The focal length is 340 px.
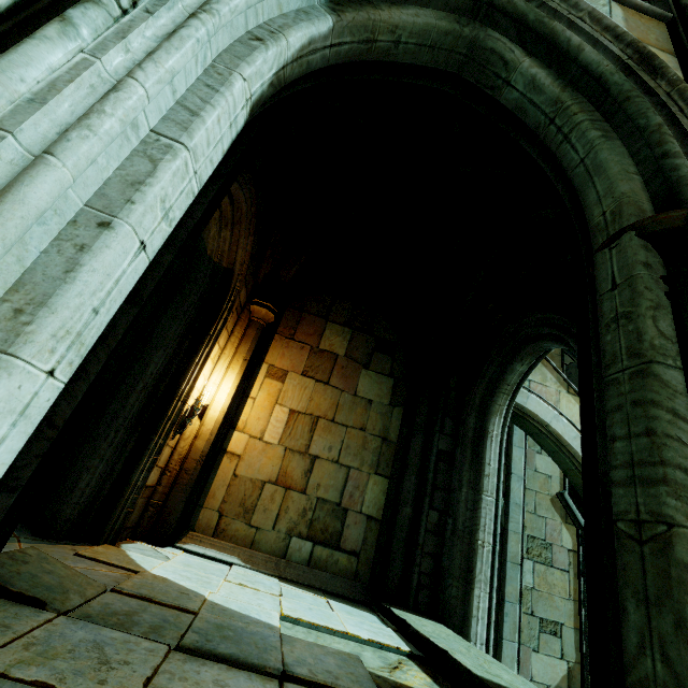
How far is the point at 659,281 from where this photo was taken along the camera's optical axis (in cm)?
187

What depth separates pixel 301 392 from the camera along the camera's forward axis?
7293 millimetres

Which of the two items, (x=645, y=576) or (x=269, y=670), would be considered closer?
(x=645, y=576)

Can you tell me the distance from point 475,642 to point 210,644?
442 centimetres

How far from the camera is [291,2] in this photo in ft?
7.30

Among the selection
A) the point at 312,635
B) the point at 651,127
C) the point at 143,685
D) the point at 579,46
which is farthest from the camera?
the point at 312,635

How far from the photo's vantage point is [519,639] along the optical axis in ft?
30.3

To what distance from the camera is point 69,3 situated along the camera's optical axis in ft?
5.07

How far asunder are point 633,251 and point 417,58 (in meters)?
2.23

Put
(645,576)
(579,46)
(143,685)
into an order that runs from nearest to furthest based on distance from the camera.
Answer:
(645,576) → (143,685) → (579,46)

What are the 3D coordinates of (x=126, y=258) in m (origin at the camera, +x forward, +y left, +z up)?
(1.44, 0.91, 0.36)

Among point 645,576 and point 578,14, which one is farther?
point 578,14

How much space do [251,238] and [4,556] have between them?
494cm

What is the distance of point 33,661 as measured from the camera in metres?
1.81

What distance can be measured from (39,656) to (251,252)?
17.9 ft

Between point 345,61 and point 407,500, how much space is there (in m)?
6.27

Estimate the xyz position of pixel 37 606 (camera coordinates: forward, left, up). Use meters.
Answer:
(2.36, 2.11, -1.80)

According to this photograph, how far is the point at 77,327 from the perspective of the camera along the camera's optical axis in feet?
4.25

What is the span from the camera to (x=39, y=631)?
209cm

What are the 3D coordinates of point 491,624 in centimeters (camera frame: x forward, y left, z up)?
(532, -229, -433)

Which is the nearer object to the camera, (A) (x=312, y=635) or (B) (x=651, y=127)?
(B) (x=651, y=127)

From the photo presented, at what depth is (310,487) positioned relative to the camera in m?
6.58

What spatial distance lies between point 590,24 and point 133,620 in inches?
222
